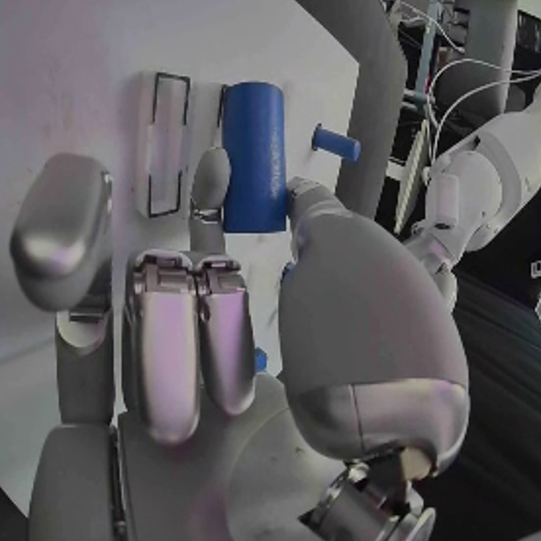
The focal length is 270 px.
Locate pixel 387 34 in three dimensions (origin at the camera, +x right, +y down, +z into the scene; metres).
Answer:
(0.198, -0.299, 0.333)

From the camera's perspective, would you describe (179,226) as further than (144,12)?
Yes

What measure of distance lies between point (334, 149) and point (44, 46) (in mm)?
218

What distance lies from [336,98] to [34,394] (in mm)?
319

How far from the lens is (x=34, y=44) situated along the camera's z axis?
0.183 feet

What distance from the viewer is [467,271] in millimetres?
2017

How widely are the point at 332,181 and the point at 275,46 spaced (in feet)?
0.58

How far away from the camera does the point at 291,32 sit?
162 millimetres

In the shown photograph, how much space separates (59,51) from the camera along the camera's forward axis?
0.213 ft

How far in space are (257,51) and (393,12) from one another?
1603 millimetres

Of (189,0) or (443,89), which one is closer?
(189,0)

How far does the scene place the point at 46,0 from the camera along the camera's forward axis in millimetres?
52

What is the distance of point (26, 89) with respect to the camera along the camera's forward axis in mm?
61

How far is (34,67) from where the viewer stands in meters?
0.06

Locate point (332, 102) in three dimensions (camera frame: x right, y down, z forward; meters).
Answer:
(0.067, -0.138, 0.247)

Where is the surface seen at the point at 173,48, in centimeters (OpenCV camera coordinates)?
(-4.7, -8.6, 10.3)

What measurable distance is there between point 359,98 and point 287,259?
20.9cm

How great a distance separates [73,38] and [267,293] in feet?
0.77

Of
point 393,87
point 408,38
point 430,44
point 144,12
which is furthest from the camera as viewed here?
point 408,38

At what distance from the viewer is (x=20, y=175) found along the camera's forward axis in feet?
0.23

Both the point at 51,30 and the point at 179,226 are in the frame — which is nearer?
the point at 51,30

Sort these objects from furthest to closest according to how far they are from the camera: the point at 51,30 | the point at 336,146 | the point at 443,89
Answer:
1. the point at 443,89
2. the point at 336,146
3. the point at 51,30

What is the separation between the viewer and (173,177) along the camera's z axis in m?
0.12
